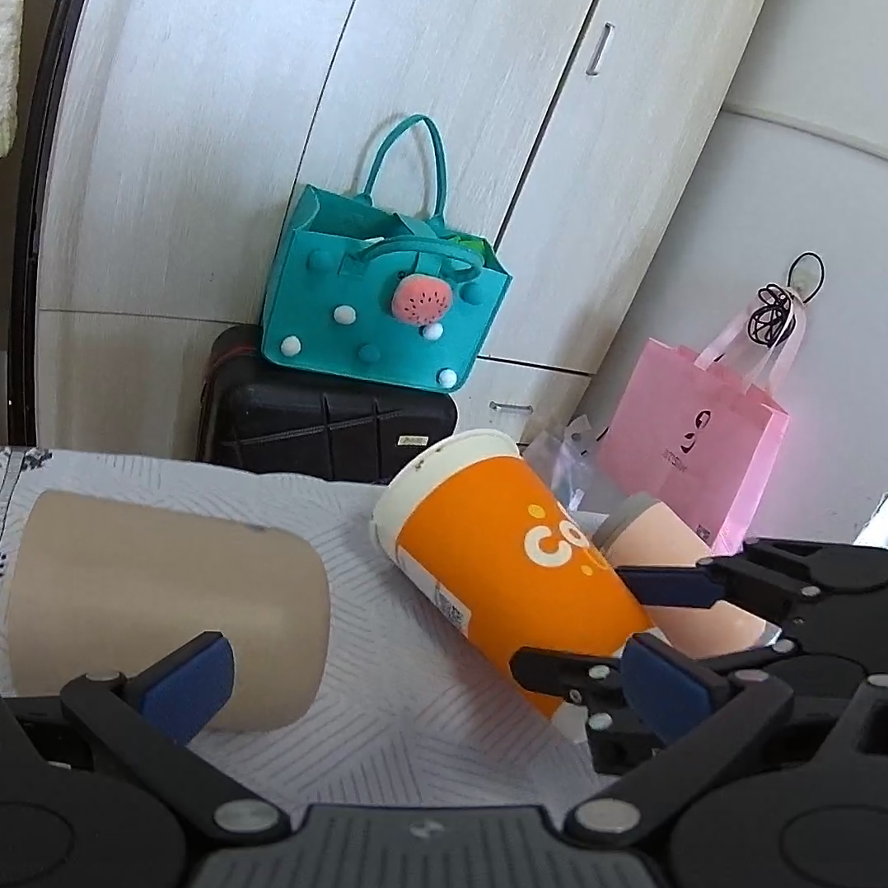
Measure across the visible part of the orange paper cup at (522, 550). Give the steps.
Actual span ≈ 7.1 cm
Edge pixels: (442, 612), (568, 515)
Span in pixels = √((568 − 442)² + (612 − 515)²) = 159 px
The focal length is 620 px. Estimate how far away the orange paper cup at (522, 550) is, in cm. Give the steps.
Distance from the camera = focal length × actual span ÷ span in pixels = 620 × 7.1 ÷ 159 = 27.7 cm
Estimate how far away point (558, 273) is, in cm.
102.5
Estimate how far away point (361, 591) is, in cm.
29.6
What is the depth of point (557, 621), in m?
0.244
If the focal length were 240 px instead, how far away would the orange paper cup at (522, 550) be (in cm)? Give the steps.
Distance from the camera = focal length × actual span ÷ span in pixels = 240 × 7.1 ÷ 159 = 10.7 cm
